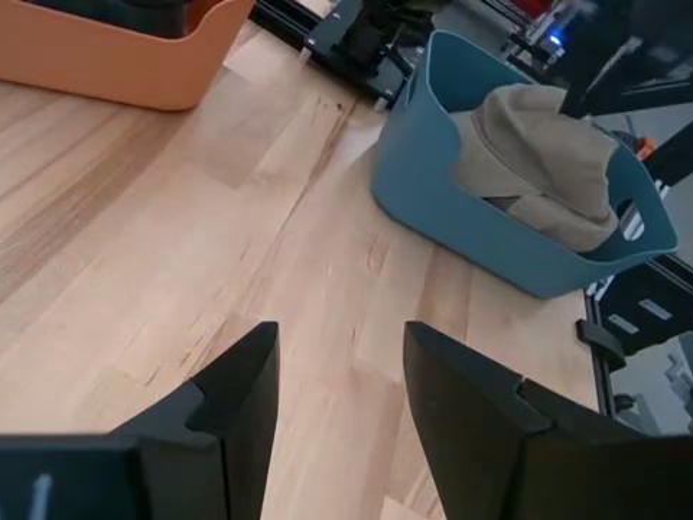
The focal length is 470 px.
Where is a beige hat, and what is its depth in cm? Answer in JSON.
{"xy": [536, 153], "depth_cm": 40.3}
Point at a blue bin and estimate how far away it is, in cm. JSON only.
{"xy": [417, 192], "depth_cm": 41.4}
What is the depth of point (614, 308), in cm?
65.0
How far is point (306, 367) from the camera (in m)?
0.319
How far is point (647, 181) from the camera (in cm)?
47.4
